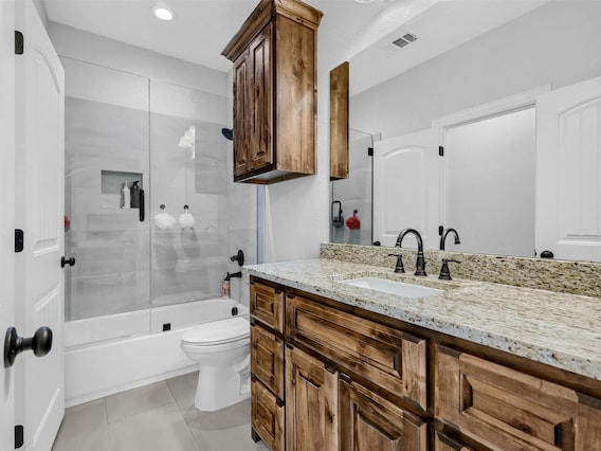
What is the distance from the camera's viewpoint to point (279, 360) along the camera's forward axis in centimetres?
140

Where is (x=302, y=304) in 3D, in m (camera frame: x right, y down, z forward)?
(0.00, 0.31, 1.26)

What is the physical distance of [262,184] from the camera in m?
2.49

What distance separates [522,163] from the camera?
1.19 metres

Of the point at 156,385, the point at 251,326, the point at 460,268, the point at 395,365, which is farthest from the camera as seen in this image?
the point at 156,385

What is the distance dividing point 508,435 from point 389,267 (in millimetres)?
966

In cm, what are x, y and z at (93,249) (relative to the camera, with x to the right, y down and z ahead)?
(-171, 20, 258)

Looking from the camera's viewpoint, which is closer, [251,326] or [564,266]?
[564,266]

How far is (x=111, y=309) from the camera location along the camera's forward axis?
2612 millimetres

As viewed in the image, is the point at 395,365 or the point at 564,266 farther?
the point at 564,266

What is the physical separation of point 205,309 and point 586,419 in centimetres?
284

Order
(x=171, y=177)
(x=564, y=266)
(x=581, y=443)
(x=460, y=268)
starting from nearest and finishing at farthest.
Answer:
(x=581, y=443) → (x=564, y=266) → (x=460, y=268) → (x=171, y=177)

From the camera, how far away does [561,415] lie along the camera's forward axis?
61 cm

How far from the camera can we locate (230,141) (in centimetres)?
310

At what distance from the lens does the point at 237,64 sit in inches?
83.4

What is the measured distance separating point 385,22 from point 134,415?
8.70 feet

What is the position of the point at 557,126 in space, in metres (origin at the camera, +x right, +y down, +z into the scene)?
(0.87, -0.34, 1.10)

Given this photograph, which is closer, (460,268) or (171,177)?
(460,268)

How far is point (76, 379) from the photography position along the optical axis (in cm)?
203

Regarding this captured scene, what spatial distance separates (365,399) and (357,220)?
1033 millimetres

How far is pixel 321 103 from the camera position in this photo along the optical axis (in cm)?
200

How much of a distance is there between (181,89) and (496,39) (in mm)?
2557

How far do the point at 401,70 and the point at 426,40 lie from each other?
0.16 meters
